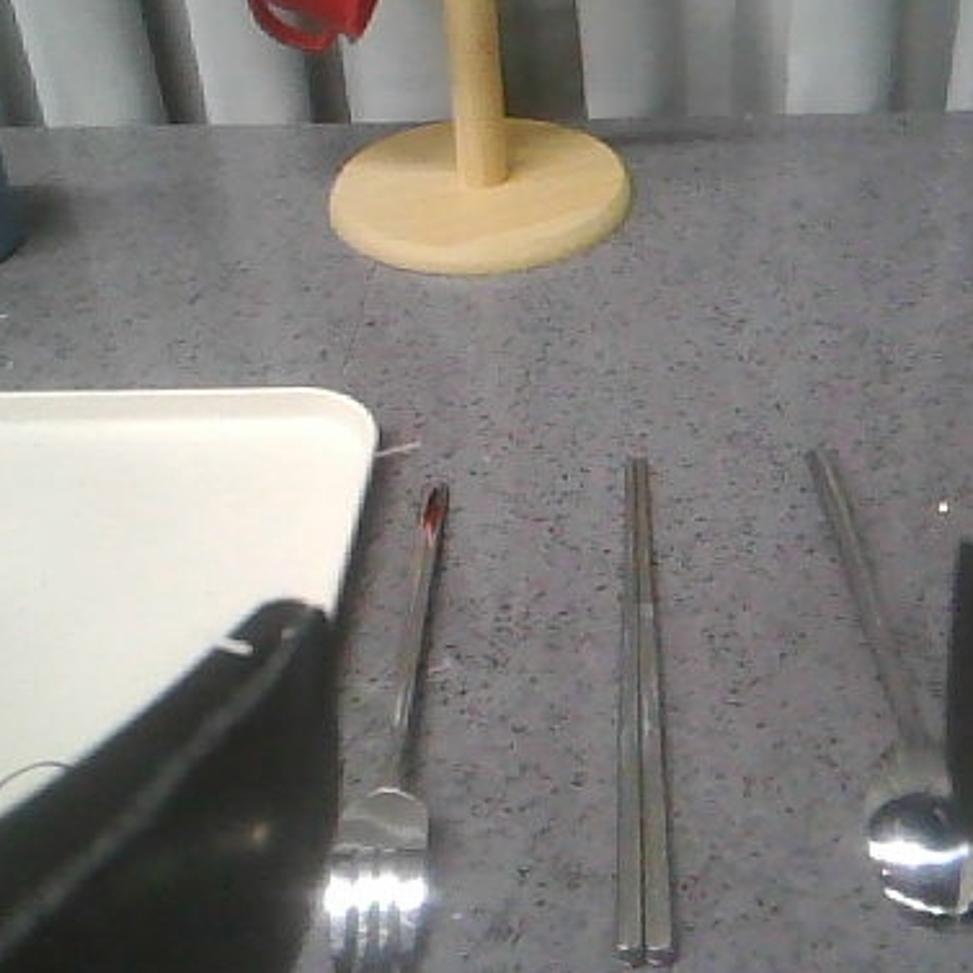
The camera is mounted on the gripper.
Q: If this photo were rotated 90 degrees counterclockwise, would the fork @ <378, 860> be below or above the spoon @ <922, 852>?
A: below
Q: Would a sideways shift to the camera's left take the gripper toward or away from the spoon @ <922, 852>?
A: away from
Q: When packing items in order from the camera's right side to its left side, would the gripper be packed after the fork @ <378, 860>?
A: no
